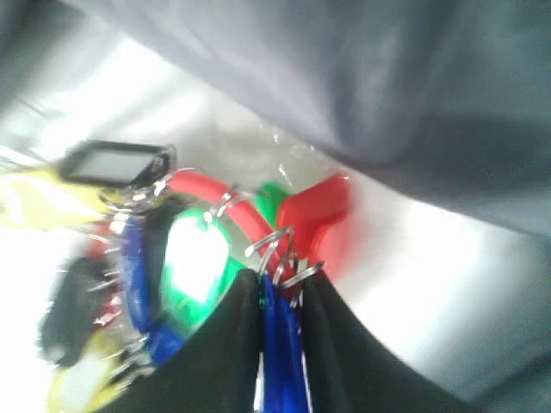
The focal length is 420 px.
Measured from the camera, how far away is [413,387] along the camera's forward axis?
0.214 feet

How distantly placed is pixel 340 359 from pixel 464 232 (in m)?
0.121

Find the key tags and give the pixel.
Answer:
(199, 259)

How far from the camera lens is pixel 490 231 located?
173mm

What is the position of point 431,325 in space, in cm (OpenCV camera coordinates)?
(6.4, 5.6, 17.3)

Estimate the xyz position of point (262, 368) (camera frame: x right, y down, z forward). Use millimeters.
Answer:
(-3, 43, 101)

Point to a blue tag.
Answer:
(280, 345)

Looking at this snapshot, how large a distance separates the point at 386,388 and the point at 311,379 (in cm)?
3.6

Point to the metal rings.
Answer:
[284, 259]

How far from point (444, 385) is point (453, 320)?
0.025 m

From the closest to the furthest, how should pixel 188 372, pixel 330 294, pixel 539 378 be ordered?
pixel 188 372, pixel 330 294, pixel 539 378

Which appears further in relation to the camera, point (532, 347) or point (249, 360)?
point (532, 347)

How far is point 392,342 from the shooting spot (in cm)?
17.5

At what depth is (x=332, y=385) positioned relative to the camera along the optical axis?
0.066 meters

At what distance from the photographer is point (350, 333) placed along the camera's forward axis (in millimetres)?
83

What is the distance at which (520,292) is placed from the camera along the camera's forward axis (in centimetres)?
16.7

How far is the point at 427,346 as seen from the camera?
6.77 inches

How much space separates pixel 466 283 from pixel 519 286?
0.019 m

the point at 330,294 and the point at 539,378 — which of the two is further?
the point at 539,378

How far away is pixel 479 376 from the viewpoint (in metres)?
0.165
